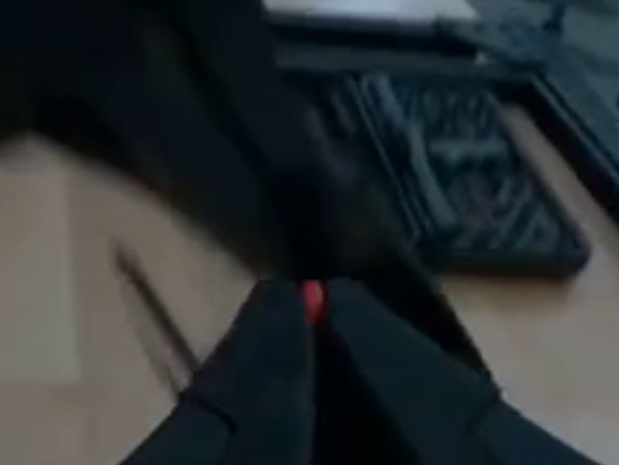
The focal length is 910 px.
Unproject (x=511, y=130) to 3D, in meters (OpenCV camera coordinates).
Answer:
(0.117, -0.061, 0.547)

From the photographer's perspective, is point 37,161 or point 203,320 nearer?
point 203,320

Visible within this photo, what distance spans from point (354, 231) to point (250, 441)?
0.100m

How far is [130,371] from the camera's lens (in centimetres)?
36.5

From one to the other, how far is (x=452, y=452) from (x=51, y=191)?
0.398m

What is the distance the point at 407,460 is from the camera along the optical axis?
6.9cm

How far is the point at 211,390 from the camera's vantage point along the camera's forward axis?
0.075m

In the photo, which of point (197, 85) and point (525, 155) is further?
point (525, 155)

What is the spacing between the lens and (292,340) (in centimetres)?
8.7

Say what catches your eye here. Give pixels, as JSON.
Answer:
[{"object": "red cord", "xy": [312, 303]}]

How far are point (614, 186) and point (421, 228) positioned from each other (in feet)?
0.467

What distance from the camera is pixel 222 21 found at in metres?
0.164

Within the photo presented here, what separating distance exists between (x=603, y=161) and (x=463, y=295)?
15.2 centimetres

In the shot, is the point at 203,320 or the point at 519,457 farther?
the point at 203,320

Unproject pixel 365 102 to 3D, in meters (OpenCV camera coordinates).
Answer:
(0.031, -0.077, 0.533)

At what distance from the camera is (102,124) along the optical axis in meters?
0.167

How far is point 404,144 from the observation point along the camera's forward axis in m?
0.500

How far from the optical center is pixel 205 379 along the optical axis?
78 mm
